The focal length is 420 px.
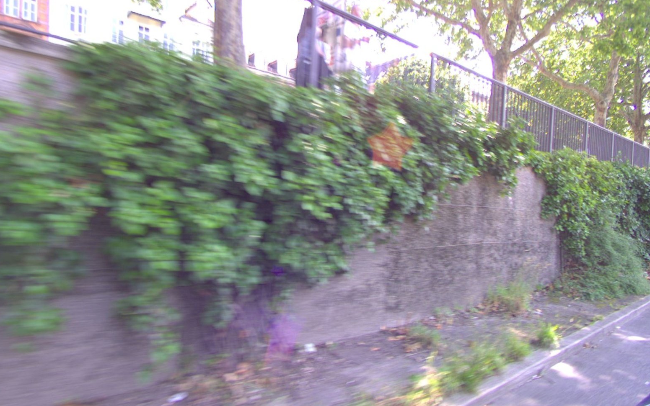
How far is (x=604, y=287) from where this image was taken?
748 centimetres

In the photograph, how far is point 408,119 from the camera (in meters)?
4.25

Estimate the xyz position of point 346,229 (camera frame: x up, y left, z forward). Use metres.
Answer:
(-0.21, -0.17, 3.33)

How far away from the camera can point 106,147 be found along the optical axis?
2.22 meters

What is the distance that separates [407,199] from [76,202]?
2726mm

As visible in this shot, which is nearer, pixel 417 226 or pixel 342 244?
pixel 342 244

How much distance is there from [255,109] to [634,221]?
35.9 feet

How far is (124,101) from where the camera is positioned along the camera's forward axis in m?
2.49

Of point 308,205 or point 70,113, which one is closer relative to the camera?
point 70,113

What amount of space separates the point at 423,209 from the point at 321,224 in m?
1.52

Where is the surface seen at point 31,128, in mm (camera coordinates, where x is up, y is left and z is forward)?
(392, 1599, 2196)

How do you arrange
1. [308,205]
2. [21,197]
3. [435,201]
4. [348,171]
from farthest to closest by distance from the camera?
[435,201] → [348,171] → [308,205] → [21,197]

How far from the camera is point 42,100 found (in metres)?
2.36

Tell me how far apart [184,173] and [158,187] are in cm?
21

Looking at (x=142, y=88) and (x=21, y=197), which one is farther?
(x=142, y=88)

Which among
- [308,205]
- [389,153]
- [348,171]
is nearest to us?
[308,205]

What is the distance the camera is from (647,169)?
11353 mm

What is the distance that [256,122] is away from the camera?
305 centimetres

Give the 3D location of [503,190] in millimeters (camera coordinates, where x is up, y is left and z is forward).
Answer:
(177, -2628, 6279)

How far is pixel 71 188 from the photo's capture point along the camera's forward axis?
2.12 m

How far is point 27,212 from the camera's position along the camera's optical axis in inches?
84.1

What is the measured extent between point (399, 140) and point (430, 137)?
1.81 feet

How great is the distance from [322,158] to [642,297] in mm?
7155
